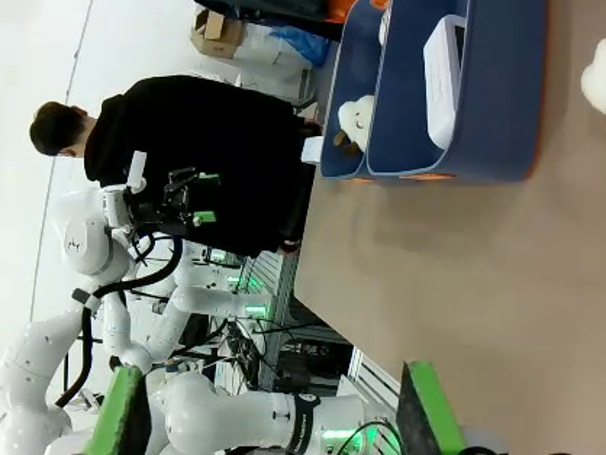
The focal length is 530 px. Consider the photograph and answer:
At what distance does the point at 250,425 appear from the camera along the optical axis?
927mm

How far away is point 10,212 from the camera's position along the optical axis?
4.411 metres

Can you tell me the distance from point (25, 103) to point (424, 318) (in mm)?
4929

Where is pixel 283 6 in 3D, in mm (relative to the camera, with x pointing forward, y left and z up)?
(2105, 71, 947)

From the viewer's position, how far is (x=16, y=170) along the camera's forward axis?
442.4cm

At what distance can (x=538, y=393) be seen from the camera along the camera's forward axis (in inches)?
14.98

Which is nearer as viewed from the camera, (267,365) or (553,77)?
(553,77)

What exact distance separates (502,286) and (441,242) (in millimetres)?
135

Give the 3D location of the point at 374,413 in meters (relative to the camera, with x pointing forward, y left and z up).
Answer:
(0.967, -0.144, -0.360)

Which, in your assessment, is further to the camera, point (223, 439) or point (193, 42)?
point (193, 42)

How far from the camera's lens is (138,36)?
491.9cm

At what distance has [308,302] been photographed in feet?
3.480

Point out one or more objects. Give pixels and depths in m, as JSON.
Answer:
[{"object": "basket", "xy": [511, 25], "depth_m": 0.420}, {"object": "clock", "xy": [444, 77], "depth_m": 0.468}]

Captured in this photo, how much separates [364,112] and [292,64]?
564.5 centimetres

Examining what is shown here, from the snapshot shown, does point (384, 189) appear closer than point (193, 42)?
Yes

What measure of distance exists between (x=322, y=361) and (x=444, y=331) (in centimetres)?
203.2

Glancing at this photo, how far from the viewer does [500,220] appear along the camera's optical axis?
0.484 meters

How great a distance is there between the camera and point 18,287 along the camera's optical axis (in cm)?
445.9
